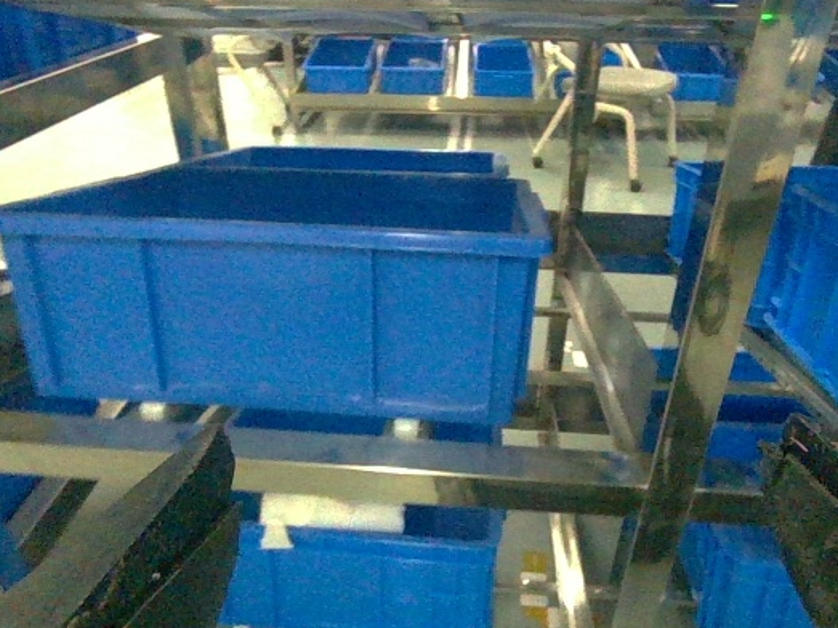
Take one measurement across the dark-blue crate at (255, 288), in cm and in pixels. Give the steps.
Actual size: about 43.9 cm
Edge pixels: (14, 278), (532, 301)
Size in the image = sqrt((532 - 14)^2 + (301 - 278)^2) = 519 px
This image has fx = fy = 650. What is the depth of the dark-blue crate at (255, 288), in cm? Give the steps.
Distance = focal length * actual size / size in the image = 650 * 43.9 / 519 = 55.0 cm
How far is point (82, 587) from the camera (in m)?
0.069
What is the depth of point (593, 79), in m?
1.041
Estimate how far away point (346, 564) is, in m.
0.774
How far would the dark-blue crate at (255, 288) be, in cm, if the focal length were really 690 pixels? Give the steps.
Distance = focal length * actual size / size in the image = 690 * 43.9 / 519 = 58.4 cm
